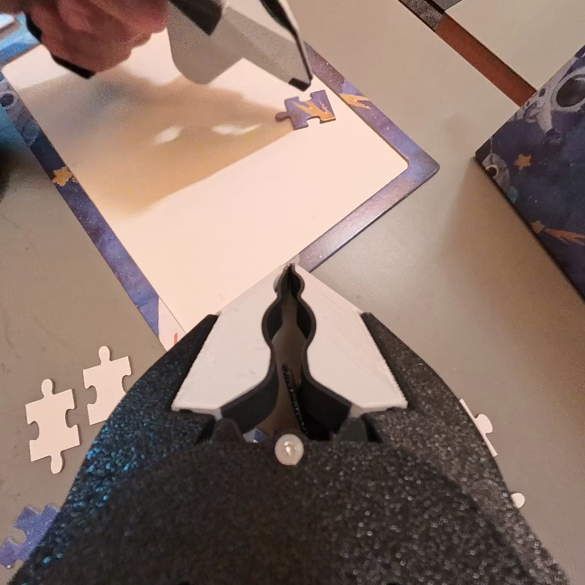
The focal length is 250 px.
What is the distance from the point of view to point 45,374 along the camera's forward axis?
147mm

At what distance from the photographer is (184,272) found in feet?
0.52

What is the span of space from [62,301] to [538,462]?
292 millimetres

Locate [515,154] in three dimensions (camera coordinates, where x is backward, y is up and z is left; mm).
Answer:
(-149, 84, -135)

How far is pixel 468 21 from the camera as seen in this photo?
19.5cm

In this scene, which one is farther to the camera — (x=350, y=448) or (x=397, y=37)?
(x=397, y=37)

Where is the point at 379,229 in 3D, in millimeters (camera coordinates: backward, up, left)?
(-162, 42, -58)

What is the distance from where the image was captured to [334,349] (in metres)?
0.08

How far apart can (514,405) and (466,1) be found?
1.004ft

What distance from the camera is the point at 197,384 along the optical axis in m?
0.07

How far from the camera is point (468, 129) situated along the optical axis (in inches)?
6.90

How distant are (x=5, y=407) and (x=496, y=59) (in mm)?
407

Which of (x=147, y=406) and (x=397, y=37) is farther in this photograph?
(x=397, y=37)

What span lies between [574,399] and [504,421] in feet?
0.14

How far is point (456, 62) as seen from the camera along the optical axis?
188 mm

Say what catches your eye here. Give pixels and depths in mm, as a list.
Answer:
- grey table (37, 329): 153 mm

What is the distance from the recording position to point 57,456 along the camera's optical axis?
13.7 centimetres

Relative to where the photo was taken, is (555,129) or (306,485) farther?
(555,129)
